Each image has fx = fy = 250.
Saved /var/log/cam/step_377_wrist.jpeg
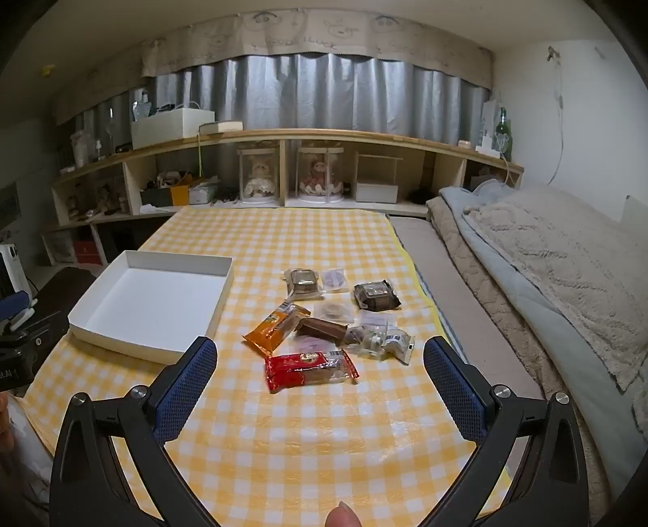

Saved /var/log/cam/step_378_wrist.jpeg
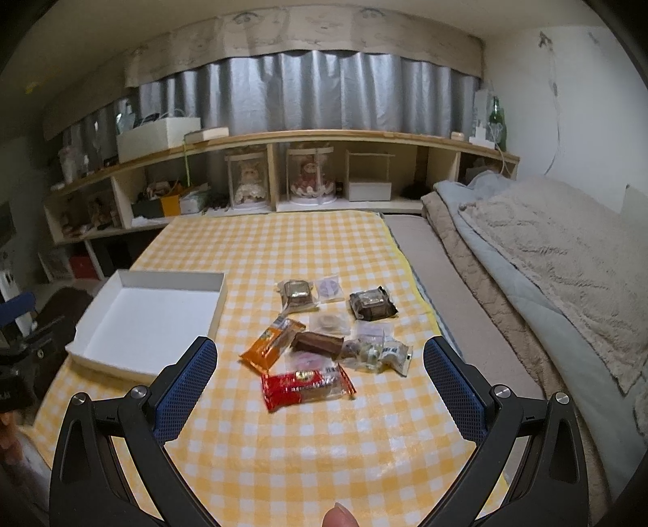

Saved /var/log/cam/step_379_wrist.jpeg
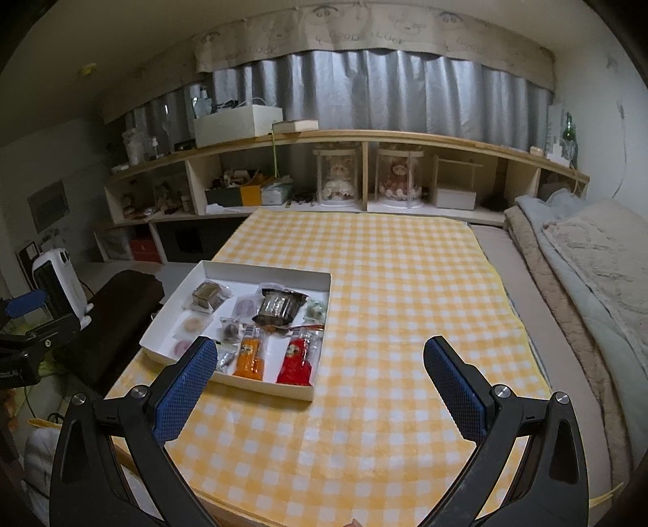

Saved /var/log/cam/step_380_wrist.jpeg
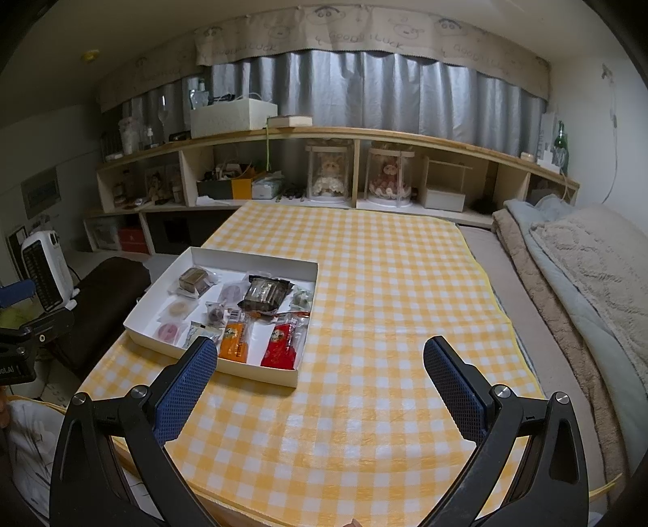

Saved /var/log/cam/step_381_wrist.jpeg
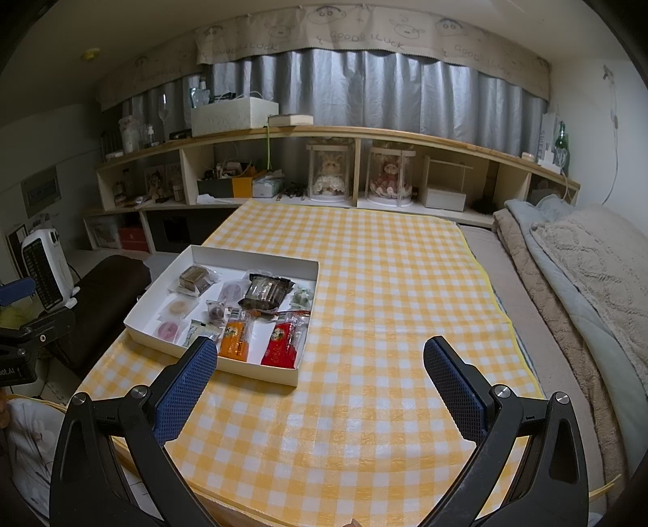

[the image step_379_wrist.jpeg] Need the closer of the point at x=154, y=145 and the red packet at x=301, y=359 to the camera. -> The red packet at x=301, y=359.
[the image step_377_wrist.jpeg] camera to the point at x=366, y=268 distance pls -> 23.9 in.
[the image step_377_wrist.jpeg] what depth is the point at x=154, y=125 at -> 26.4 in.
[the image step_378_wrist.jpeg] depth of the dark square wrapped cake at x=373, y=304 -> 18.7 in.
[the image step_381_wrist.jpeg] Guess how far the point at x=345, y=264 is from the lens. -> 23.7 in.
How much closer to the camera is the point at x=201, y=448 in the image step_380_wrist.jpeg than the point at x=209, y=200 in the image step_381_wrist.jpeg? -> 28.8 in.
